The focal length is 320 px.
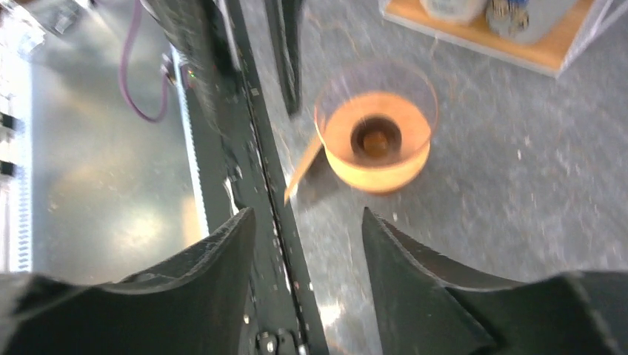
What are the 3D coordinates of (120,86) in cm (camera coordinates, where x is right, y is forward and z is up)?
(-39.0, 64.2, 18.7)

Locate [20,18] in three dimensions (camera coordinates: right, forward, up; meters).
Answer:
(-0.672, 0.729, 0.367)

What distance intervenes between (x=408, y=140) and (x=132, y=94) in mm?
553

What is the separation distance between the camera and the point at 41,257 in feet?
1.906

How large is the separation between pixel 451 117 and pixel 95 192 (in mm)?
644

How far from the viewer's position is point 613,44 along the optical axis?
48.0 cm

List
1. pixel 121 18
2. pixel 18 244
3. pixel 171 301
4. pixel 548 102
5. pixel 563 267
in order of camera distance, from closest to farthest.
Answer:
pixel 171 301 < pixel 563 267 < pixel 548 102 < pixel 18 244 < pixel 121 18

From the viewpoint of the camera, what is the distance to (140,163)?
0.587 meters

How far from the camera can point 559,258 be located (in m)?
0.428

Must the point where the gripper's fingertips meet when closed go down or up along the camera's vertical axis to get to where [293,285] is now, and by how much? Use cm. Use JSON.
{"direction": "down", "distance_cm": 14.8}

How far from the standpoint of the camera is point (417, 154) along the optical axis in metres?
0.352

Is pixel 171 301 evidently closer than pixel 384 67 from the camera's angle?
Yes

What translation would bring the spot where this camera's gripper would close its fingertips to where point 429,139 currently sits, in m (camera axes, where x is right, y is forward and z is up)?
(0.130, 0.202, 0.061)

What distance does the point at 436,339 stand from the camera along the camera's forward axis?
6.4 centimetres

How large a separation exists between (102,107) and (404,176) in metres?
0.614

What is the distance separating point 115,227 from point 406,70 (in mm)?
577

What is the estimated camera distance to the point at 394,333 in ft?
0.314

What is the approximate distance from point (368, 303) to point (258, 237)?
0.196 metres

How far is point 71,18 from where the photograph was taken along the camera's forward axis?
70.9 cm

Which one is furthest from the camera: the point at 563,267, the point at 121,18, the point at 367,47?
the point at 121,18

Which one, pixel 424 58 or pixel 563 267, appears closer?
pixel 563 267

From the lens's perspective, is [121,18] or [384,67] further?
[121,18]

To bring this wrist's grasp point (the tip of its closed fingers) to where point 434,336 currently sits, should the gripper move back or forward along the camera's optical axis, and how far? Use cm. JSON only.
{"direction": "back", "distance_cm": 8.4}

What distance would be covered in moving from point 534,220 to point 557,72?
230 mm

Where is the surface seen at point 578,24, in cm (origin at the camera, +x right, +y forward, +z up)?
(40.4, 48.1, 23.4)

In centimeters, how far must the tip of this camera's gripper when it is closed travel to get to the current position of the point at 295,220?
36.5

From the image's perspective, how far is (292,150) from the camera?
540 millimetres
